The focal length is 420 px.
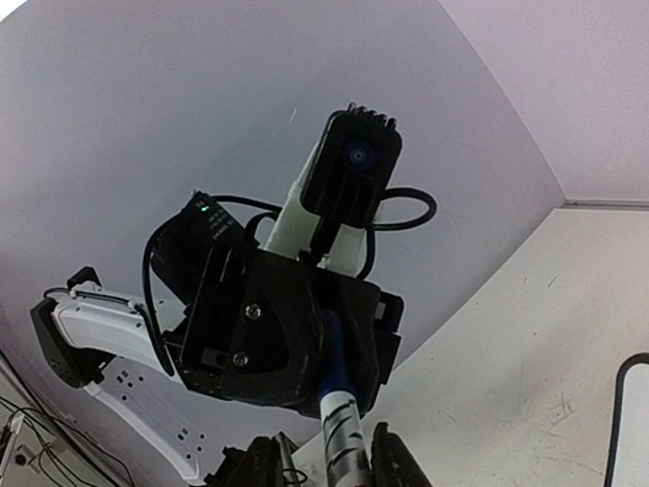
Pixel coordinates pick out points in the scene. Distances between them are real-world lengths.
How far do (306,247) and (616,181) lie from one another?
707mm

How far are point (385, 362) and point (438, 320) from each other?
595 millimetres

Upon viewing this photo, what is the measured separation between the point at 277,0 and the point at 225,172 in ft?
1.05

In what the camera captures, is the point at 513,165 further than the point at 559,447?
Yes

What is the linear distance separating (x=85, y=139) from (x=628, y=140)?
89.9 cm

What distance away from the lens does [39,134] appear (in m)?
0.59

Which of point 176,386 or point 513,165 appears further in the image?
point 513,165

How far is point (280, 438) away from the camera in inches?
28.41

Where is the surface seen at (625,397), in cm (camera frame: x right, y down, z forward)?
(18.1, 9.3, 20.0)

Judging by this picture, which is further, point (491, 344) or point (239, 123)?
point (239, 123)

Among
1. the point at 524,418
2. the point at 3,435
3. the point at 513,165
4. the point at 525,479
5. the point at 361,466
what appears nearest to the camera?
the point at 361,466

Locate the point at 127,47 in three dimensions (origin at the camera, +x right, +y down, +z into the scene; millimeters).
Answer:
(-334, -332, 612)

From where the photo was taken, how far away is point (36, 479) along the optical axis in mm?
614

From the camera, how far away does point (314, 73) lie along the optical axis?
685 millimetres

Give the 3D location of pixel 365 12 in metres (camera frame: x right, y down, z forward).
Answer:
(0.076, -0.422, 0.695)

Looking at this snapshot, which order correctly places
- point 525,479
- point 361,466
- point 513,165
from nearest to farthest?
point 361,466, point 525,479, point 513,165

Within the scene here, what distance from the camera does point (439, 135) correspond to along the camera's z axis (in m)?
0.74

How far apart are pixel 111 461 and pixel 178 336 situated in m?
0.56

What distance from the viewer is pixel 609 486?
0.20 meters

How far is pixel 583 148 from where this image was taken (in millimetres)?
674

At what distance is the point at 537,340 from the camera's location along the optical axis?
0.53 meters

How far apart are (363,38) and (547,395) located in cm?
64.0

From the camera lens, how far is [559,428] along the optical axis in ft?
1.27
